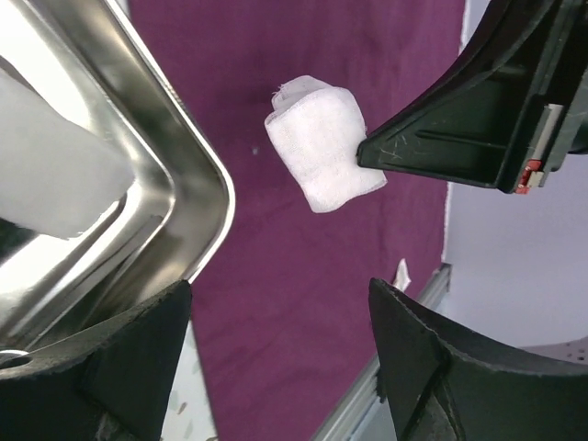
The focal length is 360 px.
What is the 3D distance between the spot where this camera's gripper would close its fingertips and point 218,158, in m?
0.077

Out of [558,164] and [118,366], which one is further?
[558,164]

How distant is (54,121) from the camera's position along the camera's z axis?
0.143 m

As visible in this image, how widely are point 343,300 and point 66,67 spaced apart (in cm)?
35.1

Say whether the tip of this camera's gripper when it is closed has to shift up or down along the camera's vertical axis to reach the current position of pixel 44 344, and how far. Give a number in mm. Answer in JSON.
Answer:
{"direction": "down", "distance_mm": 34}

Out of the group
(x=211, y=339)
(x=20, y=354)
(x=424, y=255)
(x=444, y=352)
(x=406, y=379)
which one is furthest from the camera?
(x=424, y=255)

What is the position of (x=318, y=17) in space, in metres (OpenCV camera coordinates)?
(0.015, -0.171, 0.296)

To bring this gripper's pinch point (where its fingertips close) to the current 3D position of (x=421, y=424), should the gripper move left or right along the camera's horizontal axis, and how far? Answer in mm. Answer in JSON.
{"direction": "right", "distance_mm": 39}

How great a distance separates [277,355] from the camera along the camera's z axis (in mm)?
337

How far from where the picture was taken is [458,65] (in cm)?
20.1

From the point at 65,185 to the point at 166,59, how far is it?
0.093 m

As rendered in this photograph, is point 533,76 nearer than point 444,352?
No

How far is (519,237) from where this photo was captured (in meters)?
0.743

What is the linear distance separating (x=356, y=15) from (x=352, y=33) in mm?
18

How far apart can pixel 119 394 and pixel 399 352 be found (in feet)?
0.249

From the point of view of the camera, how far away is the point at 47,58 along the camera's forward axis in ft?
0.508

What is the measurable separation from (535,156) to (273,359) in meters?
0.266

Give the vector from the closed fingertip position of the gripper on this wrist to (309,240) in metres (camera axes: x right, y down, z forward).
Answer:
(0.017, -0.008, 0.198)

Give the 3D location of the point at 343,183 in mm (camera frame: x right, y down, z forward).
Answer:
(26, -24, 215)

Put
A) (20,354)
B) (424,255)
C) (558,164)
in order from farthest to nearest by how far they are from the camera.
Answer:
(424,255) → (558,164) → (20,354)

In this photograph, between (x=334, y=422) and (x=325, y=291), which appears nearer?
(x=325, y=291)

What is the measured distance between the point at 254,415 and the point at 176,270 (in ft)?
0.670

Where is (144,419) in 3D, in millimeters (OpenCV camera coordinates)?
(-44, 56, 100)

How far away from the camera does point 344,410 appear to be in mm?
502

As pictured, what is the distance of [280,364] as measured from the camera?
346mm

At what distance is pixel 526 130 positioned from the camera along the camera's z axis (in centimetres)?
18.5

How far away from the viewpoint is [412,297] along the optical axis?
655 mm
